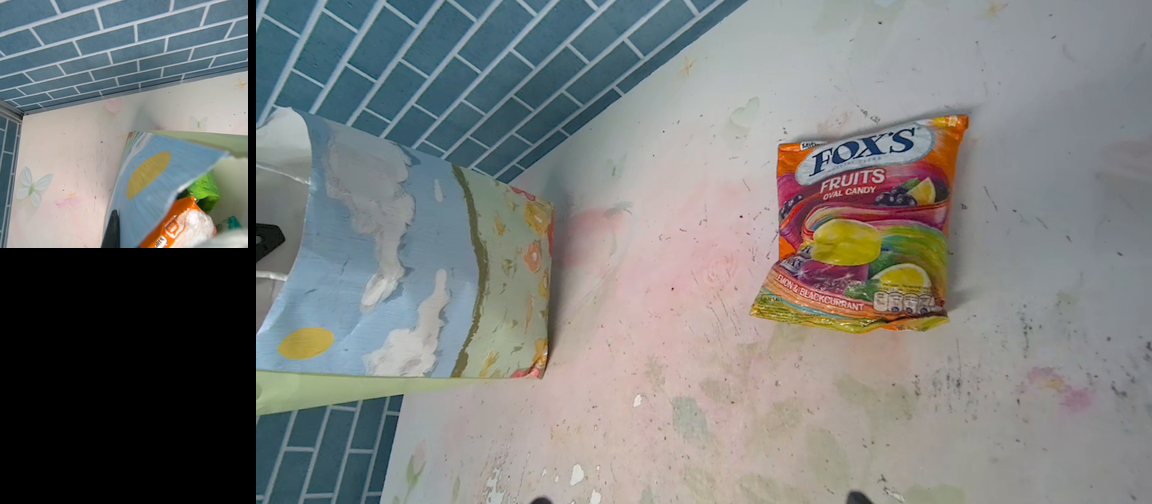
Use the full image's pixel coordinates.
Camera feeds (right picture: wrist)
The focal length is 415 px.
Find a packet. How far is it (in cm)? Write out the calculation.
Pixel: (864, 231)
Endpoints: (847, 331), (867, 136)
Span in pixels = √((867 - 847)² + (331 - 136)²) = 196 px
Real span ≈ 13.3 cm
Depth = focal length × real span / span in pixels = 415 × 13.3 / 196 = 28.2 cm
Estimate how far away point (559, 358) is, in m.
0.495
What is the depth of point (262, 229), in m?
0.360
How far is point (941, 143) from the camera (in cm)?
27.4
